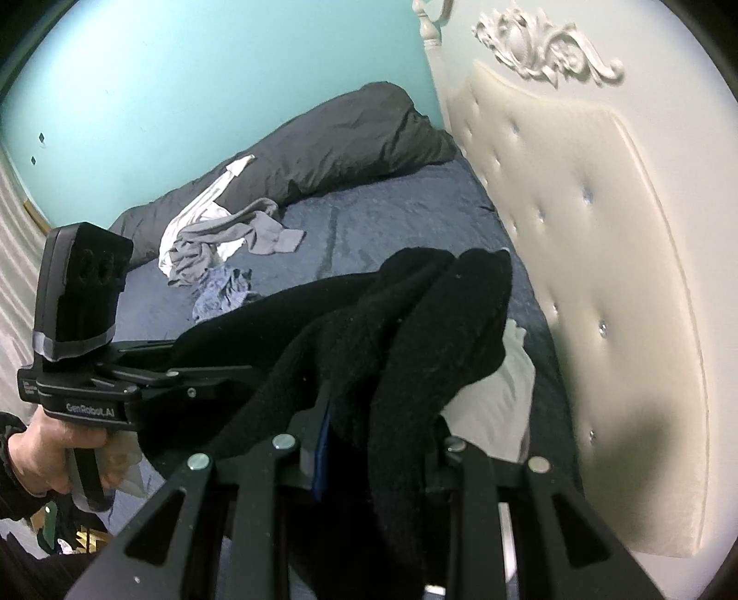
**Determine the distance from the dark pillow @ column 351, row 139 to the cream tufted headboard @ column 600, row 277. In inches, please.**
29.3 inches.

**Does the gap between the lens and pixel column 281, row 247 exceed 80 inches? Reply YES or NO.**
NO.

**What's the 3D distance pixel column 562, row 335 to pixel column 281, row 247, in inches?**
28.4 inches.

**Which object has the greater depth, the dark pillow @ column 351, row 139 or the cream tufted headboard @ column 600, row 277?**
The dark pillow.

